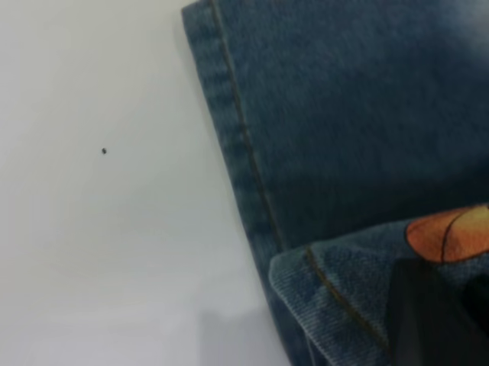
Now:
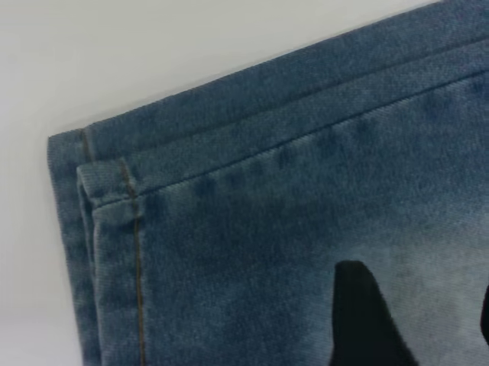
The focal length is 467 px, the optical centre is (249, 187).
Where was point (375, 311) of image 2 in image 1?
on the gripper
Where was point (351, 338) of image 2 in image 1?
on the gripper
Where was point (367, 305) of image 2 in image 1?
on the gripper
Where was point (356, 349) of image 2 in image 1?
on the gripper
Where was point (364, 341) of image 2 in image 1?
on the gripper
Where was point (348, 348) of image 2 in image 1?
on the gripper
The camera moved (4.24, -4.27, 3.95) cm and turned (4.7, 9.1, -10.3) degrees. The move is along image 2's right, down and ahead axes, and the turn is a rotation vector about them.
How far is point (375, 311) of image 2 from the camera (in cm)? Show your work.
Match in image 1: it moves with the camera, so can't triangulate
Estimated depth: about 9.9 cm
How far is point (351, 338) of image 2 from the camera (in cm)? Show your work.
Match in image 1: it moves with the camera, so can't triangulate
Estimated depth: about 9.0 cm
